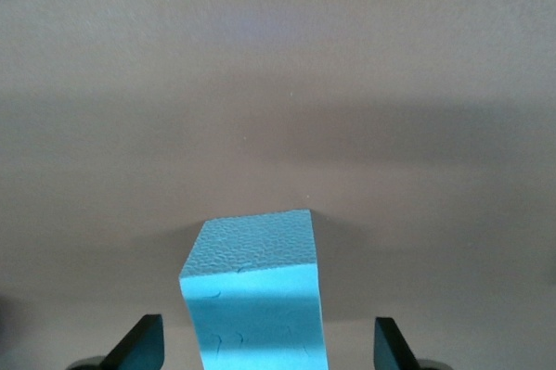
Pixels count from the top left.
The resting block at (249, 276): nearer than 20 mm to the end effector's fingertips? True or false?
false

